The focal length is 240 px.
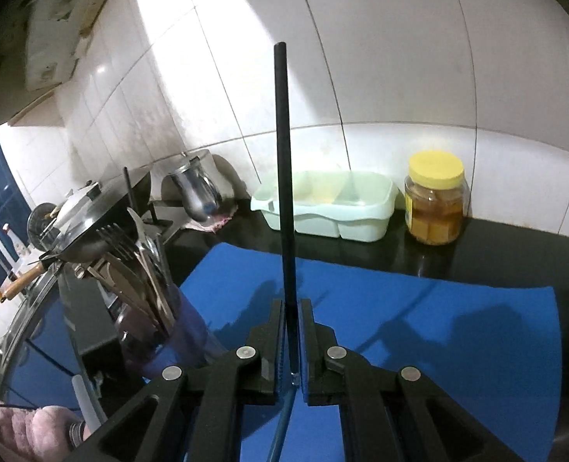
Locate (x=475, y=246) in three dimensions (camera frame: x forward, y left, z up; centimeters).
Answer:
(25.8, -27.1, -1.7)

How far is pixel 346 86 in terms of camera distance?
0.928 ft

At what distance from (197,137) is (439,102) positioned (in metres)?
0.48

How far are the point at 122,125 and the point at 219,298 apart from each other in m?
0.71

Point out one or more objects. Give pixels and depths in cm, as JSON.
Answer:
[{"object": "yellow label", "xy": [408, 211], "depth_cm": 28.9}, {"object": "yellow-lidded jar", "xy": [435, 201], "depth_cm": 24.6}, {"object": "black chopstick", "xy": [284, 169], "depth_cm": 9.8}, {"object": "blue mat", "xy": [428, 317], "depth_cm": 21.5}, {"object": "pale green tray", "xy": [327, 204], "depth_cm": 31.8}]

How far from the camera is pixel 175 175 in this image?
1.424 feet

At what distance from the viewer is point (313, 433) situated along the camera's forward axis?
16.1 centimetres

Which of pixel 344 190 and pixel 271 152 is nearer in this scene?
pixel 344 190

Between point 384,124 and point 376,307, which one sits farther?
point 384,124

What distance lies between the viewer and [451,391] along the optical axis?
0.14m

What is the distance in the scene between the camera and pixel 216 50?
32.3 cm

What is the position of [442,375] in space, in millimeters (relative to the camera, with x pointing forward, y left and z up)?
(160, -152, -138)

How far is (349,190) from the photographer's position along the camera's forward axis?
0.33 metres

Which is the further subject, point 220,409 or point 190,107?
point 190,107

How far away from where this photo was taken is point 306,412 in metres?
0.18

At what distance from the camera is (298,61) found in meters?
0.29

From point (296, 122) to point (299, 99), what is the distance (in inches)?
1.66

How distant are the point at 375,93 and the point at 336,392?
334 millimetres
